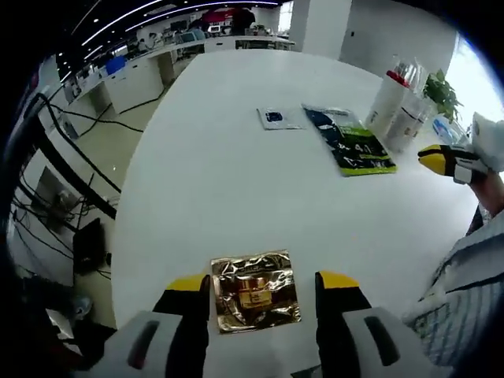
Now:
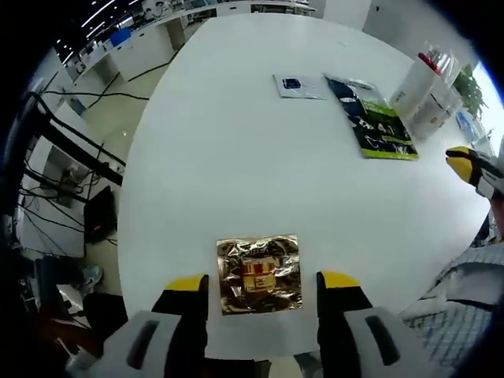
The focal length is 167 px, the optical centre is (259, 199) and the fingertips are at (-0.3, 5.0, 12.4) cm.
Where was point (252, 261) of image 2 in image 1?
[246, 277]
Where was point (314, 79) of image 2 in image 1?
[294, 110]
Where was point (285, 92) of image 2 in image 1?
[268, 125]
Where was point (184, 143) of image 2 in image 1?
[178, 171]
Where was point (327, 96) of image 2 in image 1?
[306, 125]
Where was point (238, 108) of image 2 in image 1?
[226, 140]
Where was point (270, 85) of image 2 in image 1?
[254, 119]
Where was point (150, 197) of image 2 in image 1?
[146, 221]
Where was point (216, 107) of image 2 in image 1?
[207, 139]
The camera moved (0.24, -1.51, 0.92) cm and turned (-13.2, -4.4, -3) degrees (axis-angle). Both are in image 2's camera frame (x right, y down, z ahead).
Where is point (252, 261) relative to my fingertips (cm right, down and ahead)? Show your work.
Same point in image 1: (246, 277)
Lens distortion: too large to triangulate
Depth ≈ 11.9 cm
Right of the camera ≈ -0.5 cm
Down from the camera ≈ 4.7 cm
Offset = (right, down, depth) - fingertips = (-0.5, 4.7, 11.9) - (-0.3, 5.0, 12.4) = (-0.2, -0.3, -0.5) cm
Between the fingers? yes
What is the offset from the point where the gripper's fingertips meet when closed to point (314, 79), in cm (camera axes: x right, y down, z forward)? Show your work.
Same point in image 1: (294, 110)
Lens distortion: too large to triangulate
Depth ≈ 18.6 cm
Right of the camera ≈ 8.1 cm
Down from the camera ≈ -17.5 cm
Offset = (right, down, depth) - fingertips = (8.1, -17.5, 18.6) - (-0.3, 5.0, 12.4) = (8.4, -22.5, 6.2) cm
Between the fingers? no
